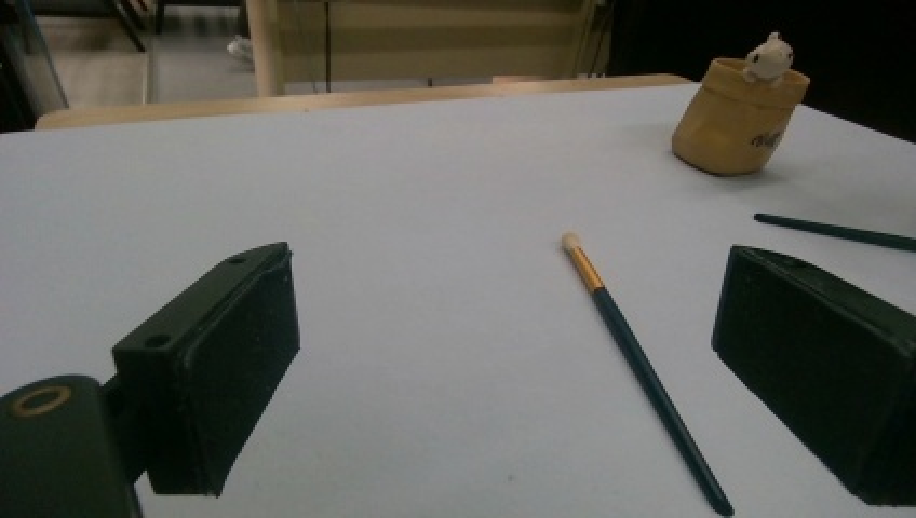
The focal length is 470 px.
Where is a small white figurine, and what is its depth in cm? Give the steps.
Location: (768, 59)
Opposite edges: (757, 49), (781, 77)
Size in pixels = sqrt((781 - 757)^2 + (77 - 49)^2) = 37 px
Physical size ≈ 2.7 cm
Depth = focal length * physical size / size in pixels = 470 * 2.7 / 37 = 34.3 cm
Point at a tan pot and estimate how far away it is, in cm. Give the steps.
Location: (729, 132)
Opposite edges: (697, 93), (781, 137)
Size in pixels = sqrt((781 - 697)^2 + (137 - 93)^2) = 95 px
Physical size ≈ 7.4 cm
Depth = focal length * physical size / size in pixels = 470 * 7.4 / 95 = 36.6 cm
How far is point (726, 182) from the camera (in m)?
0.372
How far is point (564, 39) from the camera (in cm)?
182.6
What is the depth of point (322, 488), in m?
0.148
